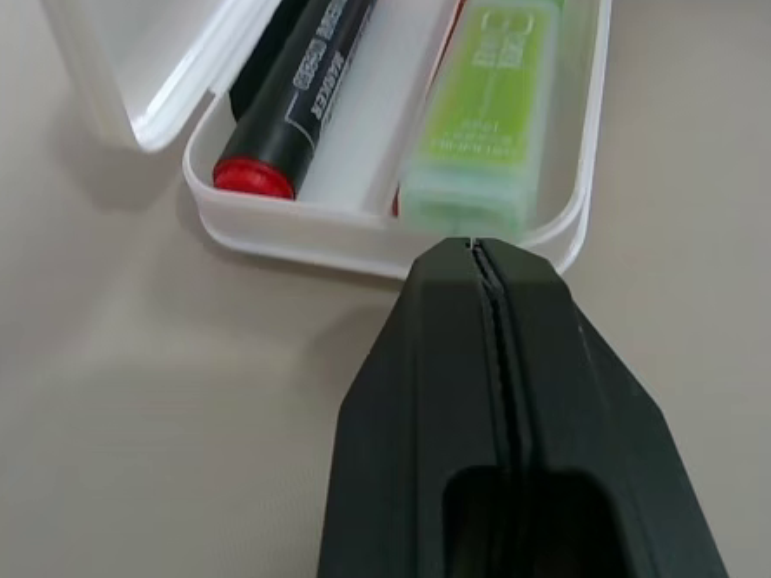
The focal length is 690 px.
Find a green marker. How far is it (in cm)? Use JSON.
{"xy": [473, 167], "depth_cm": 12.9}
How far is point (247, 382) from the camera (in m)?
0.130
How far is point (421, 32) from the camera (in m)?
0.190
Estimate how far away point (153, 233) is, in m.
0.155
